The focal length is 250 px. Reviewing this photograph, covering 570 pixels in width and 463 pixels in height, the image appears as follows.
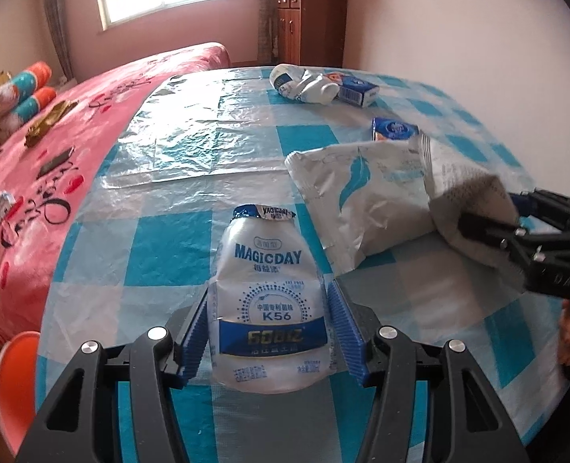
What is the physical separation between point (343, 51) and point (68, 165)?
5.494 feet

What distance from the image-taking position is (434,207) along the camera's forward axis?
138 mm

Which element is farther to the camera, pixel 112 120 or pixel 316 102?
pixel 112 120

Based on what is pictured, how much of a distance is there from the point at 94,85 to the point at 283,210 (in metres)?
1.587

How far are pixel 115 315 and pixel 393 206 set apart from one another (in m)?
0.178

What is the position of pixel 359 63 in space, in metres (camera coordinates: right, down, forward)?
(0.461, -0.992, 1.155)

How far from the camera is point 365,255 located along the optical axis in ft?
0.442

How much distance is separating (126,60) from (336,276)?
9.830ft

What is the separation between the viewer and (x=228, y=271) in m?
0.103

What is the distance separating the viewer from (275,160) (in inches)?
7.82

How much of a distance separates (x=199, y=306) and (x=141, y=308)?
5.5 centimetres

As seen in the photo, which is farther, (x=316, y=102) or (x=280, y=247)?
(x=316, y=102)

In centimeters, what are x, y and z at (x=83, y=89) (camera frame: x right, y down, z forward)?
(-124.3, -88.3, 93.3)

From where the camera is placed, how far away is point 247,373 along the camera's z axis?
0.082 meters

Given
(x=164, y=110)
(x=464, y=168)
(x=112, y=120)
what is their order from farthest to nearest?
(x=112, y=120)
(x=164, y=110)
(x=464, y=168)

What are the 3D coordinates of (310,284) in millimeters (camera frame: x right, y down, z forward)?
(12, 25, 112)

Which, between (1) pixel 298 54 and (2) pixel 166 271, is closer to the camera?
(2) pixel 166 271

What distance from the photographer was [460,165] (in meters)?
0.131

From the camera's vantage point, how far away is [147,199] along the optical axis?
16.7cm

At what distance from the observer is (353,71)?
1.267 ft

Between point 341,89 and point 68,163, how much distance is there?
601mm

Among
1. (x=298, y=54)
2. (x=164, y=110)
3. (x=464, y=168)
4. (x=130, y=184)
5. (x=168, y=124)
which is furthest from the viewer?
(x=298, y=54)

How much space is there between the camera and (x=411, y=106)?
1.003 feet
